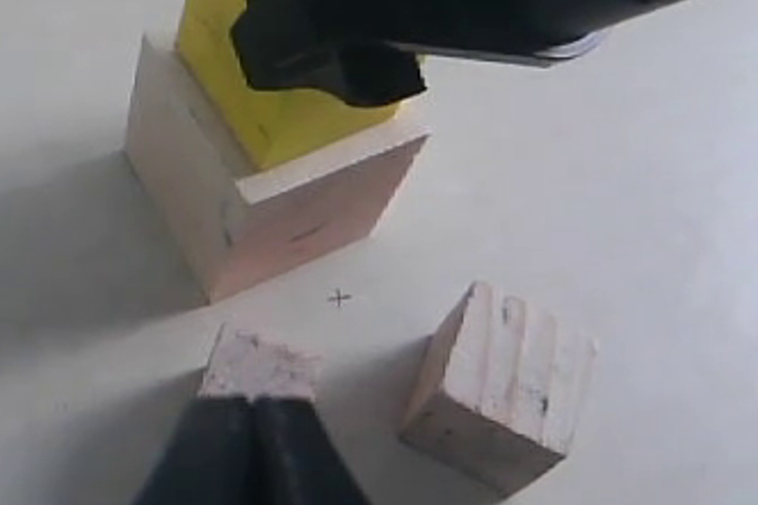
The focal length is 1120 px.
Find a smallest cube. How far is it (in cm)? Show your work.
Position in the image: (498, 398)
Opposite edges: (464, 472), (539, 310)
Apparent span = sqrt((539 - 464)^2 + (472 - 310)^2) = 179 px
True span: about 6.6 cm
Distance from the camera = focal length * true span / apparent span = 1120 * 6.6 / 179 = 41.3 cm
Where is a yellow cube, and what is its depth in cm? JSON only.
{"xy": [277, 129], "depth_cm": 36.3}
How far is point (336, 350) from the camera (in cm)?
44.4
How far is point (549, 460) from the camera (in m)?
0.391
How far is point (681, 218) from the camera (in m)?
0.510
